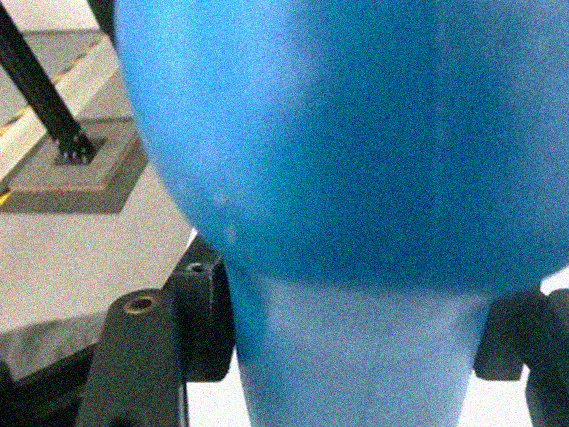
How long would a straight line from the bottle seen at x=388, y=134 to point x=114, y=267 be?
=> 1.28 meters
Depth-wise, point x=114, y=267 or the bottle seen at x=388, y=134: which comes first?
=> the bottle seen at x=388, y=134
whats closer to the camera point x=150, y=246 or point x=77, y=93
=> point x=150, y=246
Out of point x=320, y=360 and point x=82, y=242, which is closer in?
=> point x=320, y=360
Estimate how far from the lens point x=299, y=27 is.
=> 0.04 meters
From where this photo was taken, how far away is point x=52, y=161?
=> 1.62 meters
